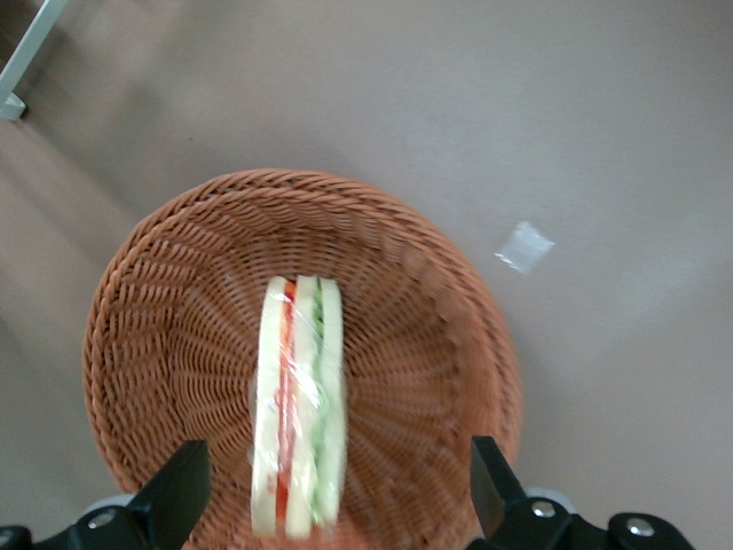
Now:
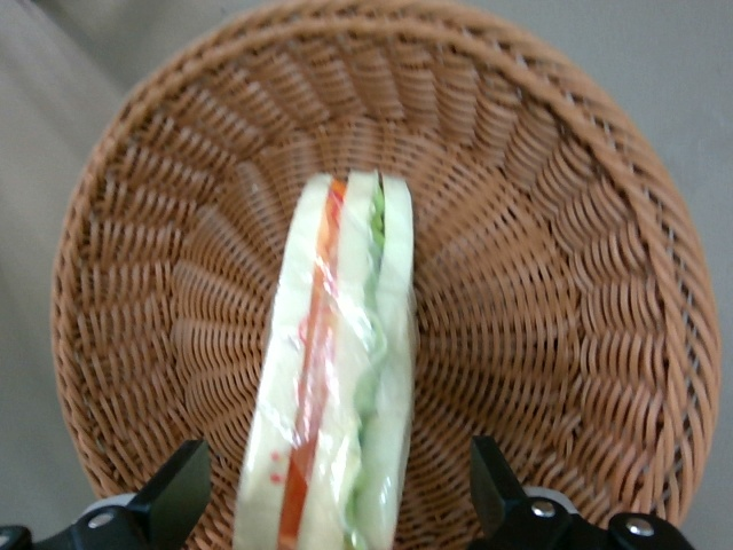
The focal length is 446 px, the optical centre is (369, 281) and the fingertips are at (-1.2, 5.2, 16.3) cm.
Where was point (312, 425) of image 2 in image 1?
[288, 457]
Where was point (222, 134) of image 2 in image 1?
[202, 245]
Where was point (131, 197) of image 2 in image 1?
[137, 293]
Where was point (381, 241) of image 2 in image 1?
[322, 328]
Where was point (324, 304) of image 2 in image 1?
[288, 379]
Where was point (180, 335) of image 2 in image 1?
[177, 382]
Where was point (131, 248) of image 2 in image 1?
[138, 326]
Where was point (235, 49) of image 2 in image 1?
[213, 203]
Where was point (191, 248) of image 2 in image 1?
[181, 319]
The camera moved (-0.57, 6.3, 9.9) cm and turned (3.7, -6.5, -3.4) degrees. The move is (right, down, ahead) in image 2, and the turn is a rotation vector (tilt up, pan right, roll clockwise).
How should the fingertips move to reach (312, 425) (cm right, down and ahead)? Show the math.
Match in image 1: (288, 457)
Lens distortion: small
With the camera's turn undone = (288, 457) rotated by (-3.7, 6.5, 3.4) degrees = (327, 484)
Disparity in y = 484 - 425 = 59 px
Pixels from centre = 484 - 281 = 203 px
Depth = (focal length * move down - pixels from centre * move ahead) / disparity = (446 * 6.3 - 203 * 9.9) / 59 = (2809.8 - 2009.7) / 59 = 800.1 / 59 = 13.6 cm
Right of the camera = (x - centre x) * depth / focal length = (312 - 369) * 13.6 / 446 = -1.7 cm
Down from the camera = (y - centre y) * depth / focal length = (425 - 281) * 13.6 / 446 = 4.4 cm
From the fingertips = (right, down, depth) - fingertips = (-1.7, 4.4, 13.6) - (-1.2, 5.2, 16.3) = (-0.5, -0.8, -2.7) cm
If I closed now, would that point be between the fingertips? maybe
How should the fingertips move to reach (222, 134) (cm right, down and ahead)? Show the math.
Match in image 1: (202, 245)
Lens distortion: small
With the camera's turn undone = (202, 245) rotated by (-3.7, 6.5, 3.4) degrees = (260, 267)
Disparity in y = 267 - 134 = 133 px
Pixels from centre = 267 - 281 = -14 px
Depth = (focal length * move down - pixels from centre * move ahead) / disparity = (446 * 6.3 - (-14) * 9.9) / 133 = (2809.8 - (-138.6)) / 133 = 2948.4 / 133 = 22.2 cm
Right of the camera = (x - centre x) * depth / focal length = (222 - 369) * 22.2 / 446 = -7.3 cm
Down from the camera = (y - centre y) * depth / focal length = (134 - 281) * 22.2 / 446 = -7.3 cm
From the fingertips = (right, down, depth) - fingertips = (-7.3, -7.3, 22.2) - (-1.2, 5.2, 16.3) = (-6.1, -12.5, 5.9) cm
If I closed now, would that point be between the fingertips? no
